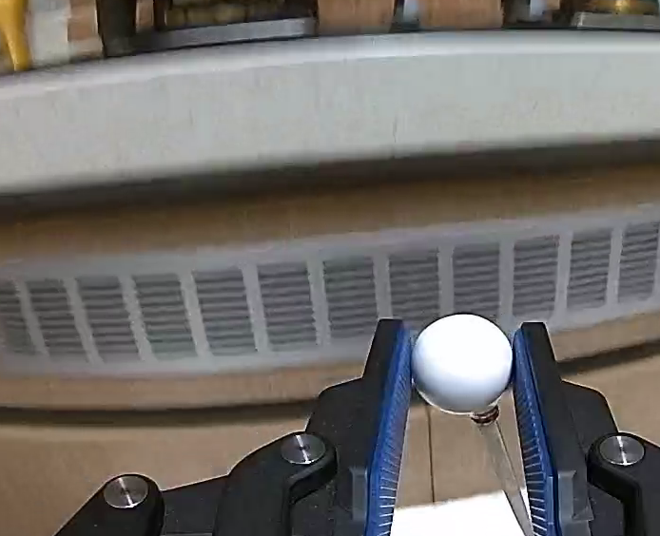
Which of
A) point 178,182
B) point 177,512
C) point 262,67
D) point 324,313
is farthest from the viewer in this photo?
point 324,313

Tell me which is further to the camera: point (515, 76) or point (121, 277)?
point (121, 277)

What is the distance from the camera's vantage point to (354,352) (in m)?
0.36

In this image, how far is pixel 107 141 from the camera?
0.897 feet

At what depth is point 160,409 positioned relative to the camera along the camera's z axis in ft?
1.28

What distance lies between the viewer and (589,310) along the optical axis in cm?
35.7

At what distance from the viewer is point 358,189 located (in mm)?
317

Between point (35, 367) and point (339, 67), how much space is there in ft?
0.91

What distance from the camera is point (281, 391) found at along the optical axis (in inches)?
14.54

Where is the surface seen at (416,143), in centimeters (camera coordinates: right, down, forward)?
(4.2, -6.1, 28.1)

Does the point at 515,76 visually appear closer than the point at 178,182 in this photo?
Yes

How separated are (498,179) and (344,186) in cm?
8.7

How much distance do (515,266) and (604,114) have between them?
107 mm

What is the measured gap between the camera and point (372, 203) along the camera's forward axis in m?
0.32

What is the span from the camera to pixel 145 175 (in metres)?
0.28

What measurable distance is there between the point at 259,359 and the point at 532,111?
21.6 cm

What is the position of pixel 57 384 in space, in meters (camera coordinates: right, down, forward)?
(-0.187, 0.083, 0.363)

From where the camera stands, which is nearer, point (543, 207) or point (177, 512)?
point (177, 512)

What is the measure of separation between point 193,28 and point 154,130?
245 mm

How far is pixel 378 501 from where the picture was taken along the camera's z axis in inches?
3.24

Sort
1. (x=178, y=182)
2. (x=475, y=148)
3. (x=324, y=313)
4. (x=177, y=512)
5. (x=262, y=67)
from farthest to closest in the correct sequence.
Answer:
(x=324, y=313), (x=178, y=182), (x=475, y=148), (x=262, y=67), (x=177, y=512)

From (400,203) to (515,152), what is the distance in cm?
7.1

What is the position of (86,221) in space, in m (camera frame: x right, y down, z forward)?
(-0.142, -0.022, 0.318)
